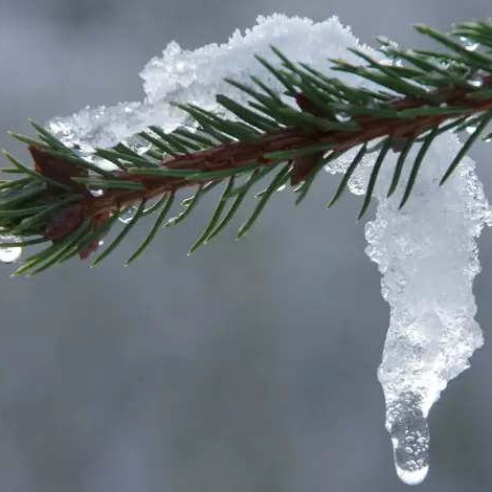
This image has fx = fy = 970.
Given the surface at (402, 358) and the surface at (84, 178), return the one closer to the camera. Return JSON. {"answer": "surface at (84, 178)"}
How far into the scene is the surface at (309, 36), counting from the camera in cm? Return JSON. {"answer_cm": 13.4}
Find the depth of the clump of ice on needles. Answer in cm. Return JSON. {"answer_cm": 15.2}
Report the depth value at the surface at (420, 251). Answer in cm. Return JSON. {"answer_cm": 15.0}
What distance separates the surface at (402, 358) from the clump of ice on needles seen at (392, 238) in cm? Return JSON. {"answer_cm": 2.0}
